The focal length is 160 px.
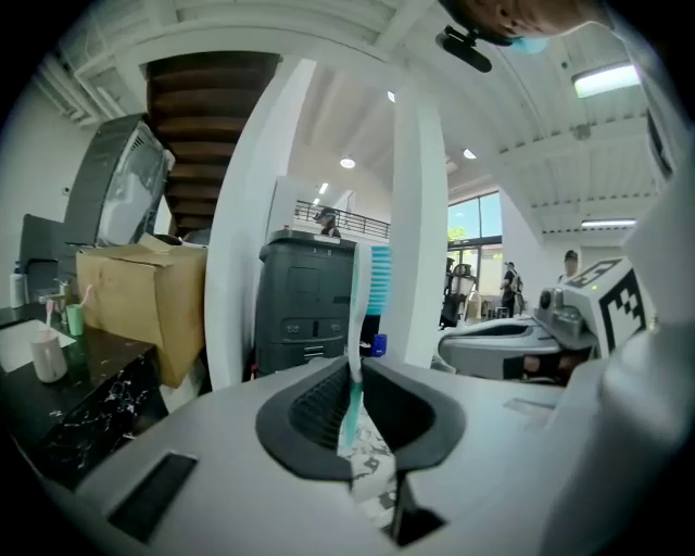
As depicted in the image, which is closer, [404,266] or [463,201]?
[404,266]

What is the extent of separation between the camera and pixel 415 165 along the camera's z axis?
0.718 metres

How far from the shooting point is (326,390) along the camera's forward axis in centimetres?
7.8

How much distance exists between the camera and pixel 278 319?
0.754 m

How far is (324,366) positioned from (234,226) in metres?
0.728

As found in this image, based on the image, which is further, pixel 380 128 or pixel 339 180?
pixel 339 180

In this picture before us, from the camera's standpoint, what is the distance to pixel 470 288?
198.7 centimetres

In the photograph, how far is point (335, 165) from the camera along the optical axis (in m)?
4.696

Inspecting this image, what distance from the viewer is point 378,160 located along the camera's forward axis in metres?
4.575

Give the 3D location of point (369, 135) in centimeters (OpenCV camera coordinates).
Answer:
(52.2, -386.2, 363.3)

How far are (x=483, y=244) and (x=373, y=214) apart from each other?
166.99 inches

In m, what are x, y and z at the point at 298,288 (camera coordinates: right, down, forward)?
(-0.258, 0.057, 0.785)

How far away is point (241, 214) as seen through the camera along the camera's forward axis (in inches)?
25.23

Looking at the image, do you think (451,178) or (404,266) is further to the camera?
(451,178)

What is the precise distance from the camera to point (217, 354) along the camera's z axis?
1.850 ft

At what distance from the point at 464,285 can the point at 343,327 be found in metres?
1.887

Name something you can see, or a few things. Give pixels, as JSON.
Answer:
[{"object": "teal-and-white toothbrush", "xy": [362, 316]}]

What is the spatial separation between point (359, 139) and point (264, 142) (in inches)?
177.74
